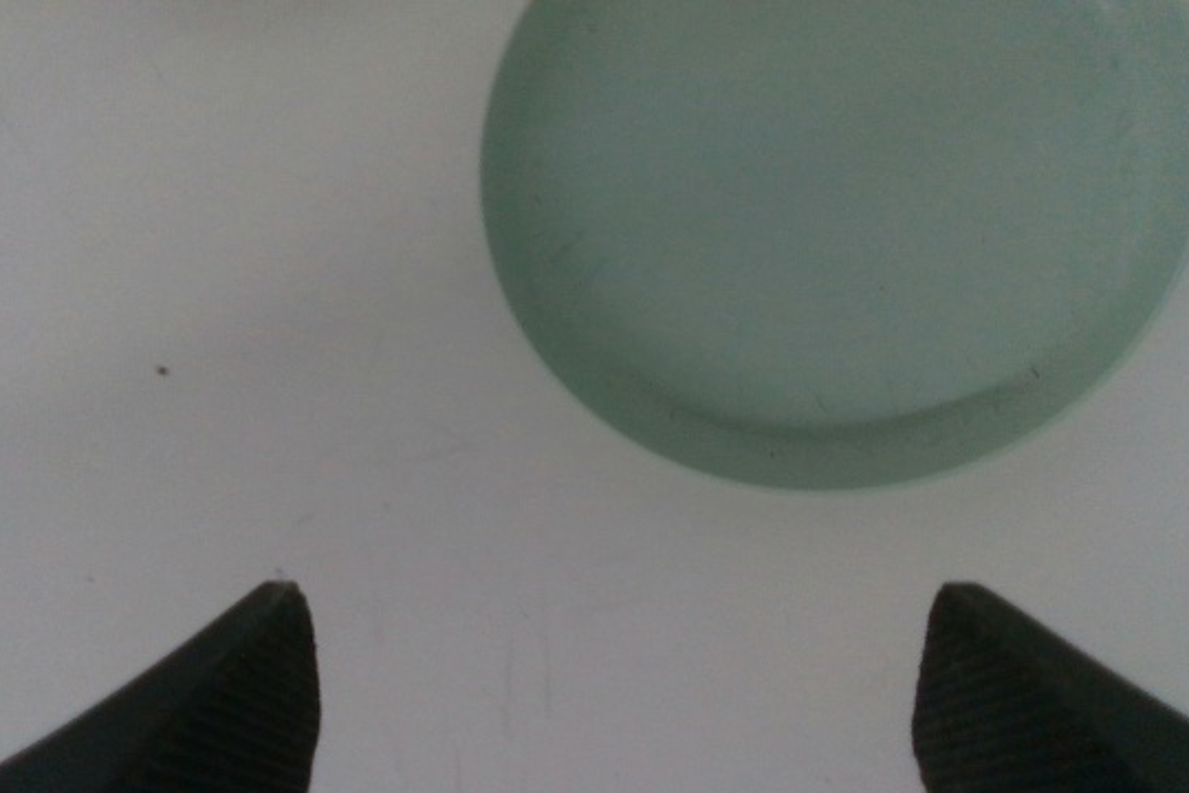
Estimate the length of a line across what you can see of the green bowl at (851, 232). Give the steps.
Physical size ≈ 18.1 cm
Edge pixels: (489, 245), (1187, 245)
Size in pixels = 1187 - 489 = 698 px
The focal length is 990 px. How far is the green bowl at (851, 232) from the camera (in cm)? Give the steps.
Distance from the camera = focal length × physical size / size in pixels = 990 × 18.1 / 698 = 25.7 cm
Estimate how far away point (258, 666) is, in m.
0.10
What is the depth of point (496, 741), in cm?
27.3
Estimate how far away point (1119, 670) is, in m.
0.24
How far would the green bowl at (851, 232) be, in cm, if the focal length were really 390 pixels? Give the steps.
Distance from the camera = focal length × physical size / size in pixels = 390 × 18.1 / 698 = 10.1 cm
